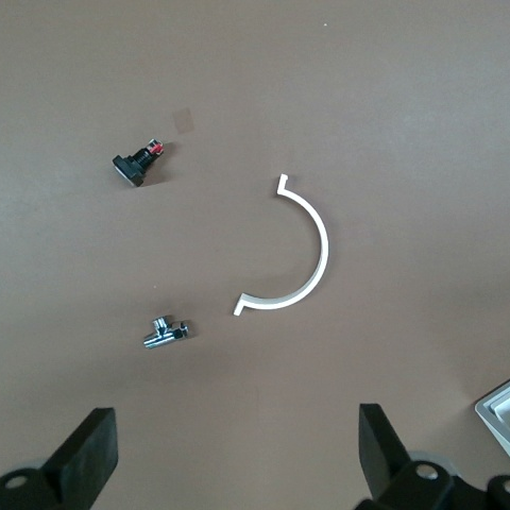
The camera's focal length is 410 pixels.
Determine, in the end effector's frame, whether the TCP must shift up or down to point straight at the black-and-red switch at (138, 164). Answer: up
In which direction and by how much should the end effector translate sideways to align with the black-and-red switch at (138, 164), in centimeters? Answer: 14.9cm to the left
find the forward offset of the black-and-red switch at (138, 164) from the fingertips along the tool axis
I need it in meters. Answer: 0.363m
